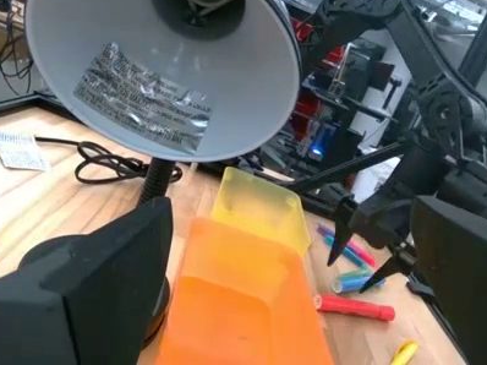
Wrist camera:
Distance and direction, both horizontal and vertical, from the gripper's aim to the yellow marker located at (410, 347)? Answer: About 166 millimetres to the right and 322 millimetres down.
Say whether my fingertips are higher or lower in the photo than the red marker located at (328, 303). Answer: In the photo, the fingertips appear higher than the red marker located at (328, 303).
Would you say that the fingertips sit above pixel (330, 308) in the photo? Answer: Yes.
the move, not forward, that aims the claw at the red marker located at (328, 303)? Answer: Go 72 millimetres to the right and 283 millimetres down.
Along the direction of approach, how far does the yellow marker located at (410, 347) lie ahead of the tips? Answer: Still 259 millimetres.
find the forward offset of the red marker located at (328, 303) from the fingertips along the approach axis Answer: Roughly 289 millimetres ahead of the tips.
